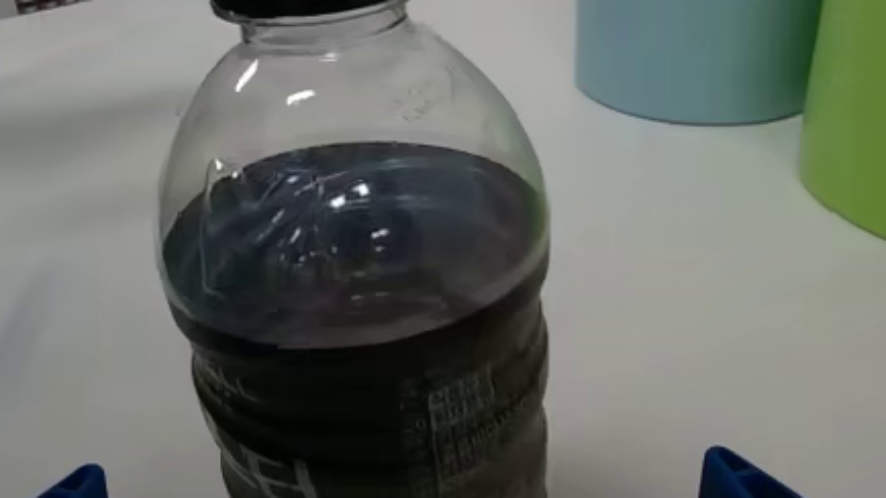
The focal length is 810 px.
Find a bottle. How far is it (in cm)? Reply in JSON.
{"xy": [356, 258], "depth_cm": 11.5}
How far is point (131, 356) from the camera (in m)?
0.31
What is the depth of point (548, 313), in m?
0.31
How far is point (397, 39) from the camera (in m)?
0.12
